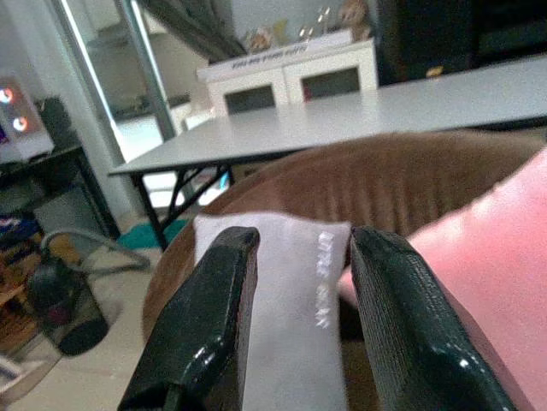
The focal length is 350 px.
Q: Estimate how far from the lens pixel column 282, row 229 is.
A: 579 millimeters.
Q: how far pixel column 202, row 236 from pixel column 282, row 229
A: 144 millimeters.
Q: Let me know the depth of pixel column 202, row 236.
A: 609 millimeters.
Q: Roughly how far is pixel column 268, row 282 from pixel column 297, row 366 in the actual scene?
A: 121 millimeters.
Q: Tell me the distance from the camera to pixel column 297, row 366.
A: 468 millimeters.
Q: What's the distance from my viewpoint to pixel column 372, row 193?
A: 677 millimeters.
